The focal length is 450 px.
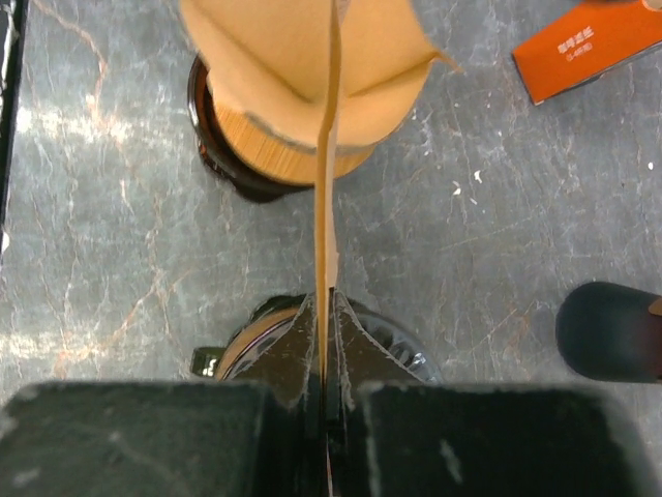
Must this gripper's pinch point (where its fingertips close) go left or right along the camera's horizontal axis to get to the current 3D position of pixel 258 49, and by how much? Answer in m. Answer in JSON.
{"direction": "left", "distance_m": 0.032}

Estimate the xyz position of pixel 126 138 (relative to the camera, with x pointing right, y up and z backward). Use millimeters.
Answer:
(-142, 77, -311)

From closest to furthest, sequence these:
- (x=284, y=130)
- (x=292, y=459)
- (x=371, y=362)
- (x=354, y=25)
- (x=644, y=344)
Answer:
(x=292, y=459), (x=371, y=362), (x=284, y=130), (x=354, y=25), (x=644, y=344)

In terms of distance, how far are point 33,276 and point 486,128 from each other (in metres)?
0.37

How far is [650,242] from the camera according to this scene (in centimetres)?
44.1

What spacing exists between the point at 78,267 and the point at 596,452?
327mm

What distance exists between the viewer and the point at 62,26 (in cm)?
30.3

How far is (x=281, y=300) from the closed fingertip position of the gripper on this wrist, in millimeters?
181

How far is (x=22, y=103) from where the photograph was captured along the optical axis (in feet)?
0.96

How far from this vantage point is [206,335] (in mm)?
320

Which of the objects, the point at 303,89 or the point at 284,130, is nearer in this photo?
the point at 284,130

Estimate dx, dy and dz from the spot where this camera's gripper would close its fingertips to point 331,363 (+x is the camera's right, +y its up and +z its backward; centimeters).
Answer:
(0.2, -0.5, 6.2)

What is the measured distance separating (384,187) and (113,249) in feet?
0.68

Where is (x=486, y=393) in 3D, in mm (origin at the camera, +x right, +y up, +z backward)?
(12, -11, -33)

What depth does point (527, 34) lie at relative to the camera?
0.41 metres

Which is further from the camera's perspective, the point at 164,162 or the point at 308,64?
the point at 164,162

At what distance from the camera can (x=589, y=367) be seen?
15.19 inches

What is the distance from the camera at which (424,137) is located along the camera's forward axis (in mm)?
376

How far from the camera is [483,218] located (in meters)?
0.39

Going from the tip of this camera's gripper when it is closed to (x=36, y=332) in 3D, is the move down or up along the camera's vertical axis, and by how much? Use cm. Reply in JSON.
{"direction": "down", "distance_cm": 3.8}

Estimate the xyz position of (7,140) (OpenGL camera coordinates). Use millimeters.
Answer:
(-212, 71, -291)

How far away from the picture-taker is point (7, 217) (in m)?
0.29

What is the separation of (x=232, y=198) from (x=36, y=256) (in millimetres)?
133

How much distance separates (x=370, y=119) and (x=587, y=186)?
32.5 cm

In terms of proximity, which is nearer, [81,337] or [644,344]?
[81,337]

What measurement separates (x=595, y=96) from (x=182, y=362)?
1.449ft

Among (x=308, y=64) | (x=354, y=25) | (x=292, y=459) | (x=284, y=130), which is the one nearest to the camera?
(x=292, y=459)
